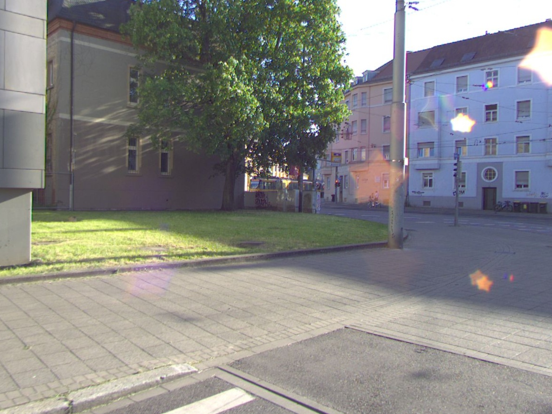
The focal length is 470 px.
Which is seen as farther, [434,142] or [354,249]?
[434,142]

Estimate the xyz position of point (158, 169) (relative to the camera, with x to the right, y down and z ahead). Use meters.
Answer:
(-7.28, -2.21, 28.37)

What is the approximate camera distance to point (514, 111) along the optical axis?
162ft

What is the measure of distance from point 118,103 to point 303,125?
10787 millimetres

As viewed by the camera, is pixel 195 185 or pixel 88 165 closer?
pixel 88 165

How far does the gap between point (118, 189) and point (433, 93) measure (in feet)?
132

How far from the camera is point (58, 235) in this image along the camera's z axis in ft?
38.5

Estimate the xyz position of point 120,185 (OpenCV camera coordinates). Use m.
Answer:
(-9.08, -1.22, 26.60)

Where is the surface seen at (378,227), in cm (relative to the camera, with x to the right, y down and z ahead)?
(388, 74, 1867)

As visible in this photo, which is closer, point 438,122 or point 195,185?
point 195,185

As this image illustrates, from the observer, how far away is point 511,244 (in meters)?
15.4

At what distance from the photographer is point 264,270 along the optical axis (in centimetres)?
877

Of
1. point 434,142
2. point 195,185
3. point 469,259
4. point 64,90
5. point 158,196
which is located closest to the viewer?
point 469,259

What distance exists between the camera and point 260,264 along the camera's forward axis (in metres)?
9.48

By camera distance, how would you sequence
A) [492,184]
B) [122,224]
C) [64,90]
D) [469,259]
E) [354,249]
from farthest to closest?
1. [492,184]
2. [64,90]
3. [122,224]
4. [354,249]
5. [469,259]

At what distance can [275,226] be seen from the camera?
56.3ft

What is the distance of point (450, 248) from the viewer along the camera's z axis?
13528mm

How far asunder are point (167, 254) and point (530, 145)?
4862cm

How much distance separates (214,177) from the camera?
31585mm

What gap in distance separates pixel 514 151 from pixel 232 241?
1780 inches

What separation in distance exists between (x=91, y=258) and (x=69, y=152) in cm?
1799

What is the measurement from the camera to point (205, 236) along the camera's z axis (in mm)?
12549

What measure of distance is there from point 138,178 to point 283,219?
1134 centimetres
